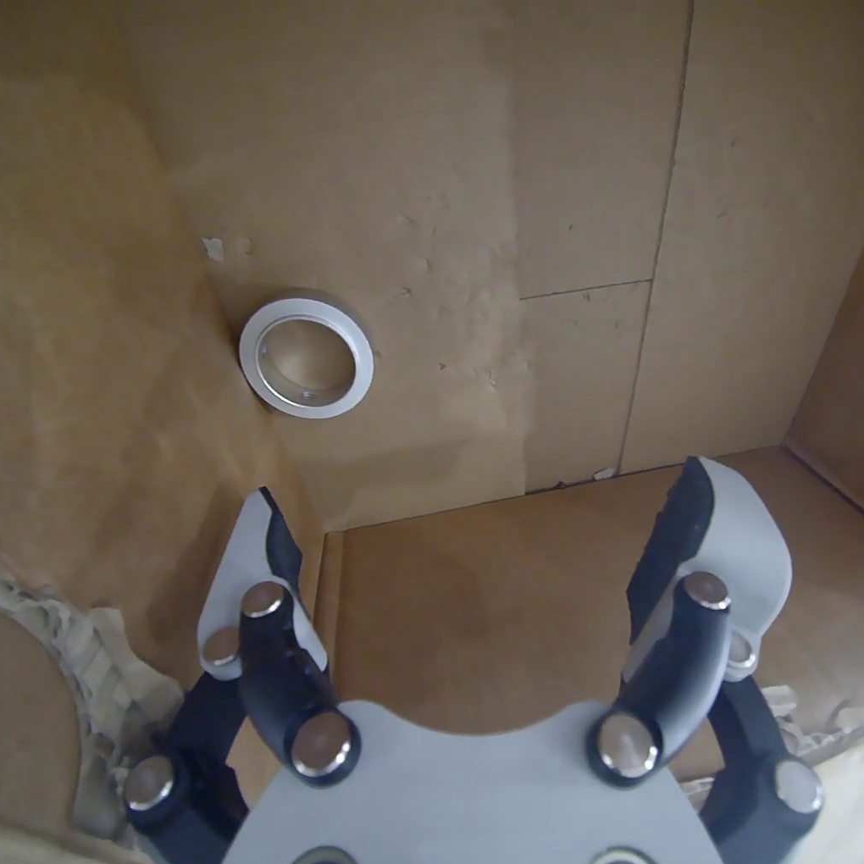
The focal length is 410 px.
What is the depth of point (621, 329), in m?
0.190
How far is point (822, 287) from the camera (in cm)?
19.2
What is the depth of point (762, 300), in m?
0.192
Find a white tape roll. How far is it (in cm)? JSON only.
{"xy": [265, 364], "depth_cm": 16.3}
